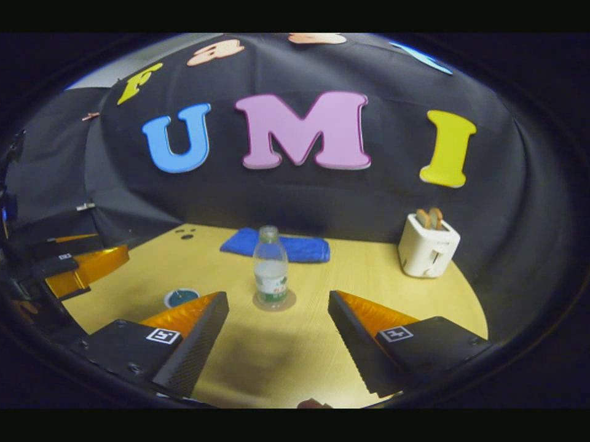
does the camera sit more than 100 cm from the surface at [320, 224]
no
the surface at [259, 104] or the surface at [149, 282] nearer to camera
the surface at [149, 282]
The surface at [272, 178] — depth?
56.2 cm
